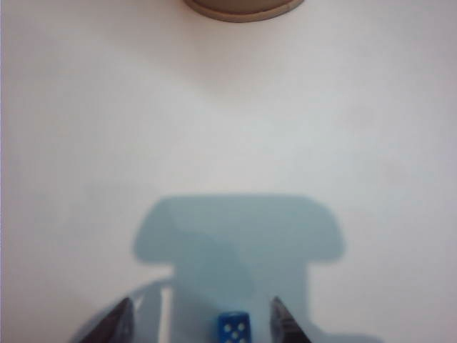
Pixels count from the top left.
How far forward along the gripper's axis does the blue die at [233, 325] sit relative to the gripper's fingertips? 0.8 centimeters.
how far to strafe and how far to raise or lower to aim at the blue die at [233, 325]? 0.9 centimeters to the right and 2.5 centimeters down.
